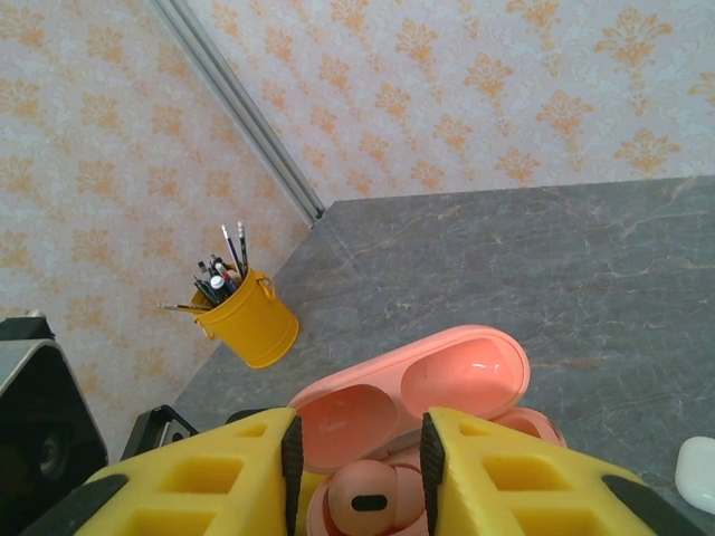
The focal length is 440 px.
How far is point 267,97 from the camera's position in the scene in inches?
28.61

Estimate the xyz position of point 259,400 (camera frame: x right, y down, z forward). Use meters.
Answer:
(-0.127, 0.169, 0.540)

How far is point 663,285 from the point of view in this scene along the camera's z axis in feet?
1.266

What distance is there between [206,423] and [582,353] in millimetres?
451

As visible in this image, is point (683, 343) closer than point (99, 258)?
Yes

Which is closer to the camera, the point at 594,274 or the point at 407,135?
the point at 594,274

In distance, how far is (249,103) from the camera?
750mm

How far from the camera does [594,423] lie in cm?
33.3

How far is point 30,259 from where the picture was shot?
56.0 cm

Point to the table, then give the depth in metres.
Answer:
(536, 257), 0.484 metres

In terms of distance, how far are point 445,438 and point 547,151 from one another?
1.724 ft

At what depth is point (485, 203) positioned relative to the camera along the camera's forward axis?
0.600m

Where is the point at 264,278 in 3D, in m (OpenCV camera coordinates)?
(-0.126, 0.018, 0.562)

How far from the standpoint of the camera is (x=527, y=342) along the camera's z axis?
1.357 ft

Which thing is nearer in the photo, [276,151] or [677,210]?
[677,210]

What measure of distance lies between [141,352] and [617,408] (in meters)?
0.630

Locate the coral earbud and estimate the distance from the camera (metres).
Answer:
(363, 503), 0.102 metres

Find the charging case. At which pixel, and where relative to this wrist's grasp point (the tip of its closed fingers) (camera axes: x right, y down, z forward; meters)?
(447, 385), offset (0.020, -0.006, 0.010)

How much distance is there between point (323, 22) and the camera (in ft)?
1.846

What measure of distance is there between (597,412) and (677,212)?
0.235 meters
